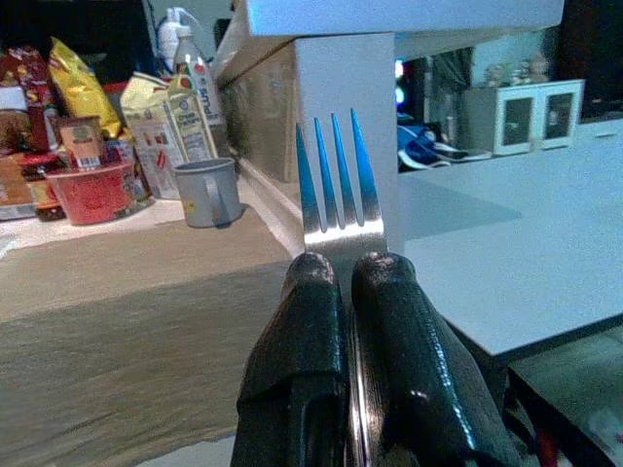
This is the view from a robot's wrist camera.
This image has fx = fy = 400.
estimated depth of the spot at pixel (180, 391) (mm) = 413
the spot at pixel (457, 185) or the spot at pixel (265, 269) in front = spot at pixel (265, 269)
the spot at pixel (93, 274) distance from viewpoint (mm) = 403
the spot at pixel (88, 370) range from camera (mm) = 371
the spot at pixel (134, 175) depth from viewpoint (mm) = 694
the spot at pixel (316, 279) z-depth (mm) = 84
